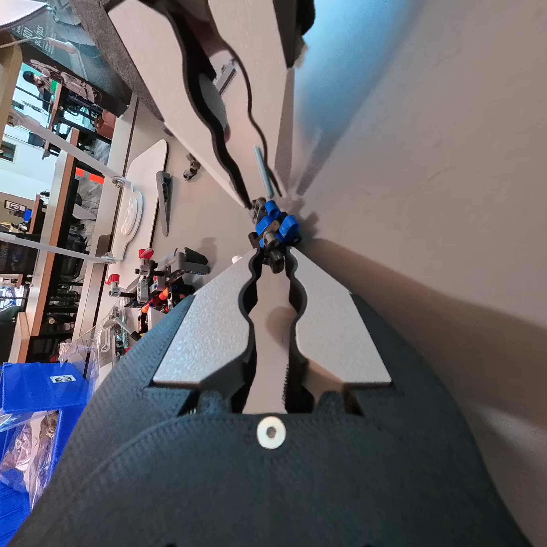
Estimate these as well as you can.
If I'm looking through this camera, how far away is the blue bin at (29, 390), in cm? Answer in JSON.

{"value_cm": 34.0}

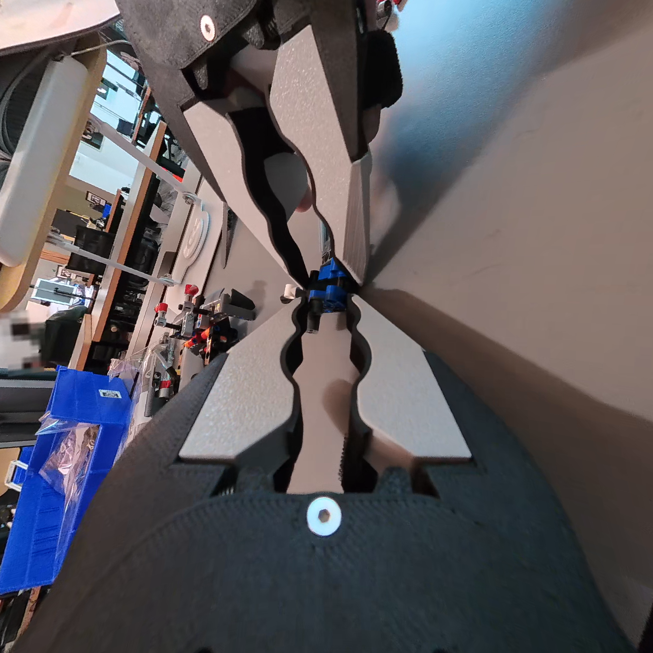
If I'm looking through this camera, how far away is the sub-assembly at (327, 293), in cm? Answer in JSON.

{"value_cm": 14.6}

